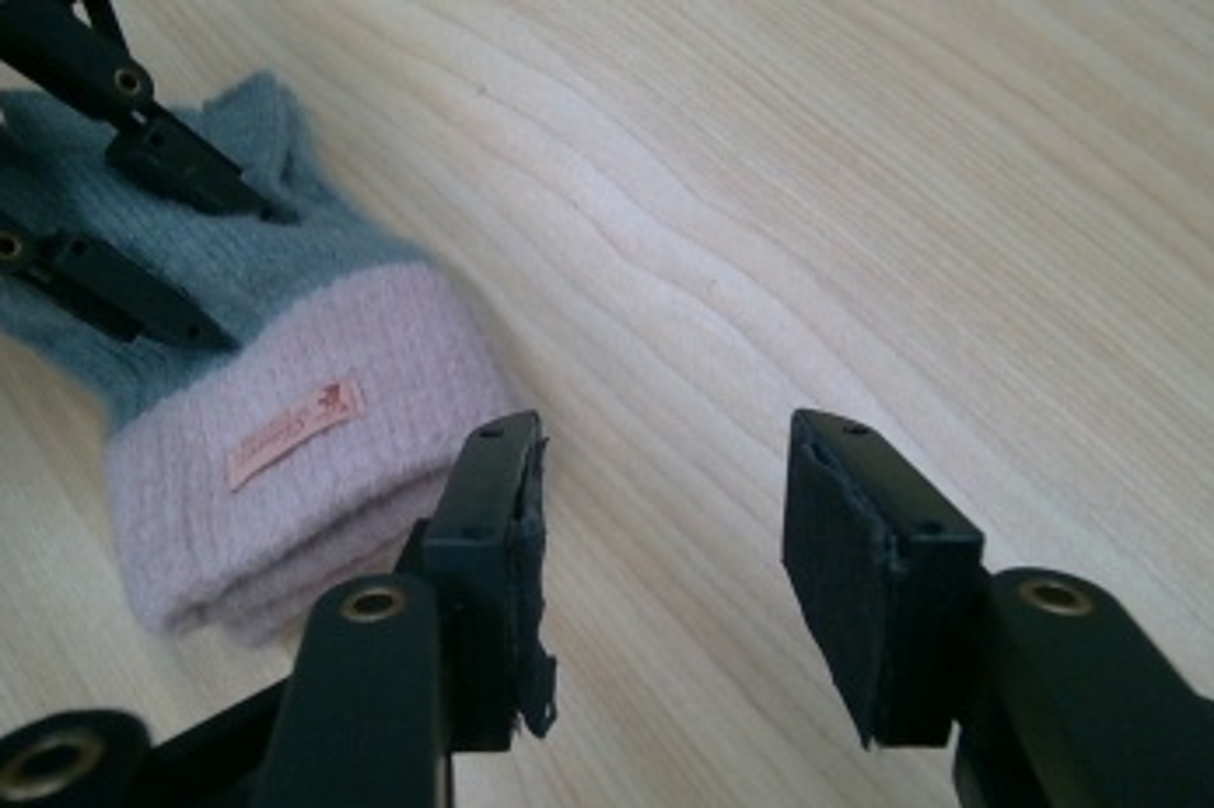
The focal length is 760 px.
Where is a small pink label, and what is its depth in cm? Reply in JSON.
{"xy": [330, 407], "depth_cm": 16.3}
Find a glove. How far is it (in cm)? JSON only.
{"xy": [285, 442], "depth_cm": 16.1}
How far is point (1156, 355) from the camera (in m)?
0.188
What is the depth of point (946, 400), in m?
0.186
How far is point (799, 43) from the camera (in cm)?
22.5
